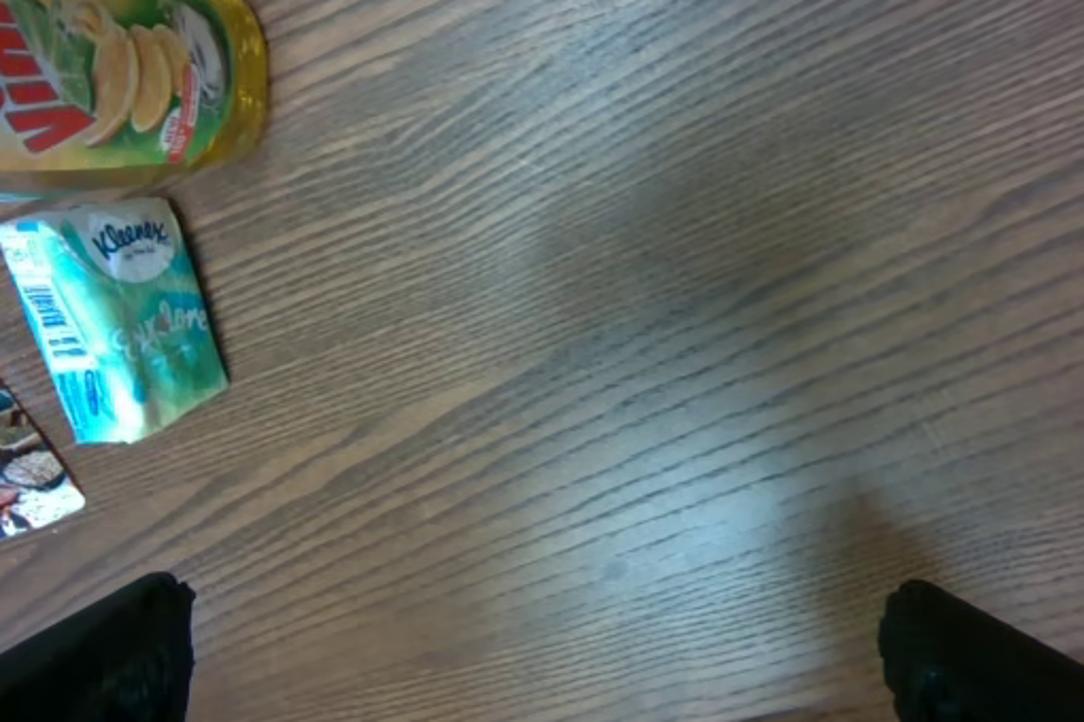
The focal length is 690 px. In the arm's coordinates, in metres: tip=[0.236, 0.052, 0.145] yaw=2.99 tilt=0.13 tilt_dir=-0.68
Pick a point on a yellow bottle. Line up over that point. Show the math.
Yellow bottle: at (66, 86)
Going straight down, the gripper lands at: (609, 302)
Offset right in the picture ≈ -0.120 m
Offset up in the picture ≈ 0.070 m
Picture right, in the arm's axes = (cos(yaw), sin(yaw)) = (cos(2.99), sin(2.99)) = (-0.989, 0.151)
Picture up, in the arm's axes = (-sin(yaw), cos(yaw)) = (-0.151, -0.989)
Move = offset right · picture right + offset up · picture up = -0.120 · (-0.989, 0.151) + 0.070 · (-0.151, -0.989) = (0.108, -0.087) m
Goal = tip + move = (0.236, 0.052) + (0.108, -0.087) = (0.344, -0.035) m
Distance to move = √(0.108² + (-0.087)²) = 0.139 m
Lined up before the move (within 0.02 m)? 0.139 ≥ 0.02, so no
